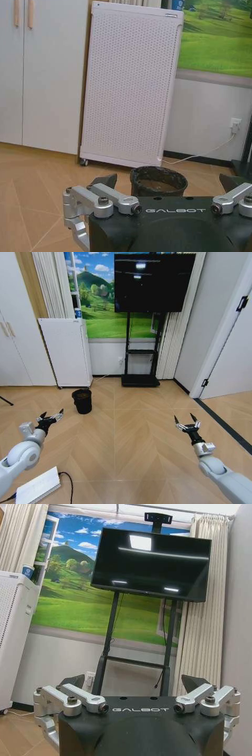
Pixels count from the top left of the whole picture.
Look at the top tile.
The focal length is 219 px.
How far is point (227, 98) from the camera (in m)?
1.804
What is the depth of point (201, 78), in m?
1.796
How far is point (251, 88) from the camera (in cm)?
176.8
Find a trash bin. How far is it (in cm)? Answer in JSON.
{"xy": [158, 181], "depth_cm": 100.6}
